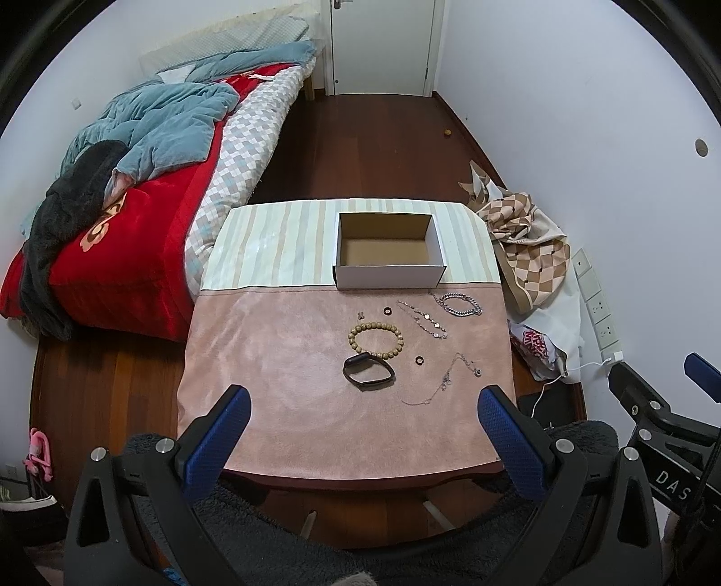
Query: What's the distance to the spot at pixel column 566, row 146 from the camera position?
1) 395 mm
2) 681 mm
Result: 2) 681 mm
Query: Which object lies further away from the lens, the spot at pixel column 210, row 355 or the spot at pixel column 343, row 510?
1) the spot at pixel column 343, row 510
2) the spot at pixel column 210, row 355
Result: 1) the spot at pixel column 343, row 510
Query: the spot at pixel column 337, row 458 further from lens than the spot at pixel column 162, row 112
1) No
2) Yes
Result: 1) No
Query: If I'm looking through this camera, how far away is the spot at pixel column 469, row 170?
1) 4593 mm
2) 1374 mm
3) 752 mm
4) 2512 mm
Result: 2) 1374 mm
